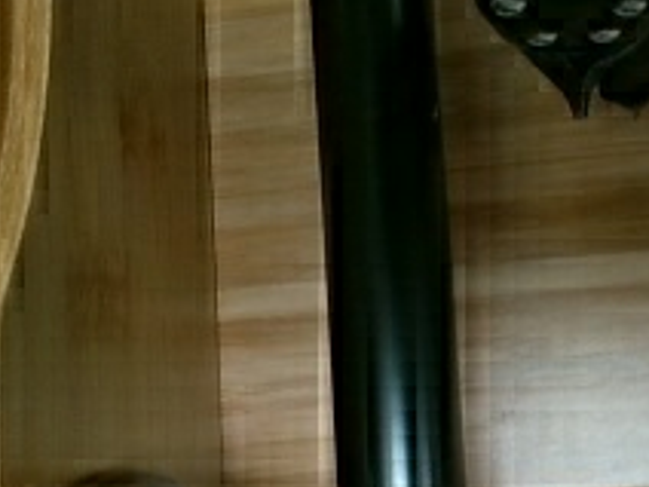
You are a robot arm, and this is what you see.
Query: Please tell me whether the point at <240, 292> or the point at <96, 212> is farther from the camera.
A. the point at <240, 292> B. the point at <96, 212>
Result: A. the point at <240, 292>
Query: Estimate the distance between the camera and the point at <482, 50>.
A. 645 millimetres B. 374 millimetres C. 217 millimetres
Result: C. 217 millimetres
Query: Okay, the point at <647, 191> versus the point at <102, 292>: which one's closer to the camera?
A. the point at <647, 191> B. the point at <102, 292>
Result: B. the point at <102, 292>
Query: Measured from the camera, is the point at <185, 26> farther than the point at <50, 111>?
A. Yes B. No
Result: A. Yes
